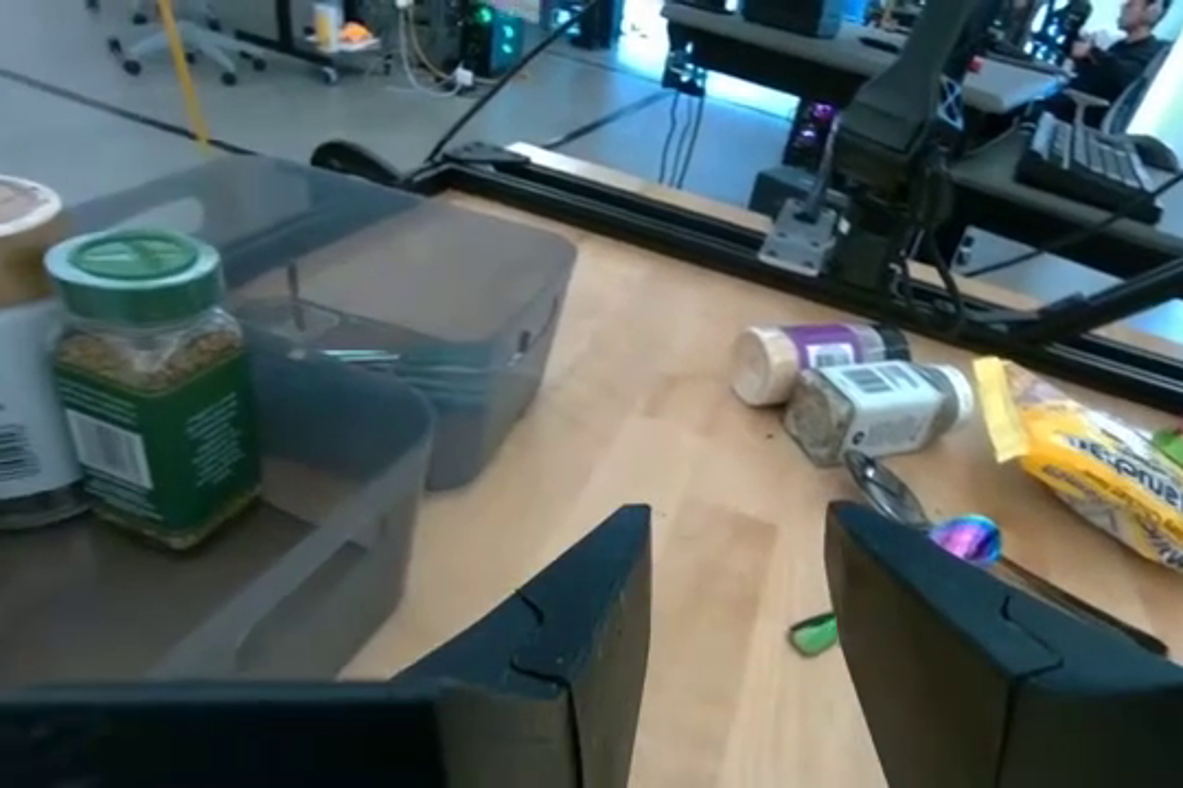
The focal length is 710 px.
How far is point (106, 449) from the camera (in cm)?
23.5
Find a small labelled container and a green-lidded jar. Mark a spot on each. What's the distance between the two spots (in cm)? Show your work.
Small labelled container: at (20, 473), depth ~ 24.0 cm
Green-lidded jar: at (147, 353), depth ~ 21.7 cm
Difference across the image ~ 7.2 cm
Depth difference = 24.0 - 21.7 = 2.3 cm
Distance = sqrt(difference across the image**2 + depth difference**2) = sqrt(7.2**2 + 2.3**2) = 7.6 cm
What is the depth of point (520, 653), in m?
0.06
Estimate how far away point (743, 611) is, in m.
0.30
